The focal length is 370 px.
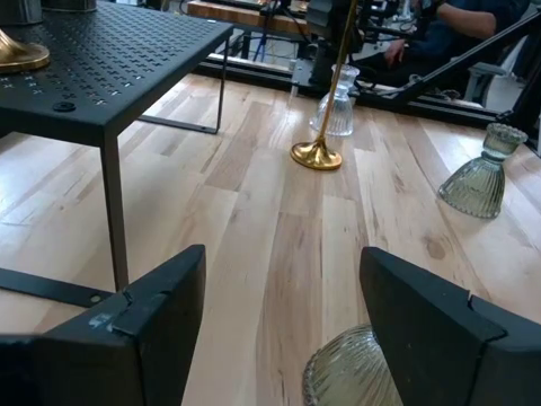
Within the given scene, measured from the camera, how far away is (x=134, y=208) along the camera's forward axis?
0.335 m

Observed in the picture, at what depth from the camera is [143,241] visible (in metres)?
0.301

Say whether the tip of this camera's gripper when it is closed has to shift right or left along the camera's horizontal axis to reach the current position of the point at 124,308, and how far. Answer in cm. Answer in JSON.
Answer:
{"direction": "left", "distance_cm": 3.2}

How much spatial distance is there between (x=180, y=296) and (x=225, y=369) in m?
0.167

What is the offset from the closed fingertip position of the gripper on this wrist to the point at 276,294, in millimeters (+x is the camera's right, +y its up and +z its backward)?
(0, -50, -170)

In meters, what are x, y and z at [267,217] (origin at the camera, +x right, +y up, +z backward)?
(-0.003, -0.014, -0.360)

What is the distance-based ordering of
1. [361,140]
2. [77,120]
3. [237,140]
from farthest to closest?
1. [361,140]
2. [237,140]
3. [77,120]

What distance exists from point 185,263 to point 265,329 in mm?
178

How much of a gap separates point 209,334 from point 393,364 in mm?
175

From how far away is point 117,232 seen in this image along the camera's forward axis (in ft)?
0.670

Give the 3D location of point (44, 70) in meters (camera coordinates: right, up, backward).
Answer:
(-0.131, 0.077, -0.204)

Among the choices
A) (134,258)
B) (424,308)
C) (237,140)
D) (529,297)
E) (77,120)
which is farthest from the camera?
(237,140)

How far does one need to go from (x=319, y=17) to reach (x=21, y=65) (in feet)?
1.747

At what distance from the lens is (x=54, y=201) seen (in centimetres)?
32.3

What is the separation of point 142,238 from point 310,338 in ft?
0.522

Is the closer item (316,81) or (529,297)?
(529,297)

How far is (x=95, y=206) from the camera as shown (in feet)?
1.073

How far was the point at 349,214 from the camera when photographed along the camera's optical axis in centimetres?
38.8

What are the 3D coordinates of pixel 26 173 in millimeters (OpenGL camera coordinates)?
(-244, 30, -350)

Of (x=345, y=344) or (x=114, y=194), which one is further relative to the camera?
(x=345, y=344)

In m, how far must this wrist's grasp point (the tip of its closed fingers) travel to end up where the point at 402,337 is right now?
0.038

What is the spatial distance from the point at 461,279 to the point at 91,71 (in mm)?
336

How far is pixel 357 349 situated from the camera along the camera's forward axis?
19.9 centimetres

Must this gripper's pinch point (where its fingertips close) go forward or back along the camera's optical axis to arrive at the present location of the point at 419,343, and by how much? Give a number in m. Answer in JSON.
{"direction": "back", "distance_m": 0.032}

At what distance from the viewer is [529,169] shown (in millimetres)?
578

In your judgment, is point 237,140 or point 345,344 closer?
point 345,344

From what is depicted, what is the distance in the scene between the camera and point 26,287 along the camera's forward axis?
242 mm
